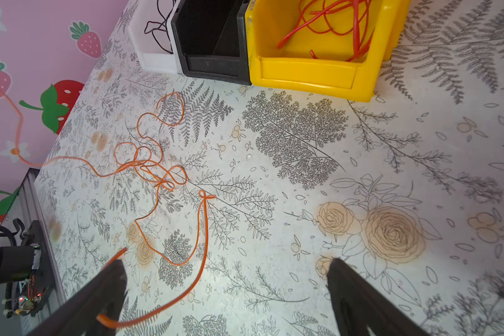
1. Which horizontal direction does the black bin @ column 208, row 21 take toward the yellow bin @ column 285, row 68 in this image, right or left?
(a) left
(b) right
b
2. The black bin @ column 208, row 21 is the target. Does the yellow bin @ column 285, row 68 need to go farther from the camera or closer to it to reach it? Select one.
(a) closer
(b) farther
b
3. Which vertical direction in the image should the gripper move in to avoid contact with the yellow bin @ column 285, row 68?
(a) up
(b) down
b
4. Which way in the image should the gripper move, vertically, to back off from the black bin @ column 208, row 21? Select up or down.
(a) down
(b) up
a
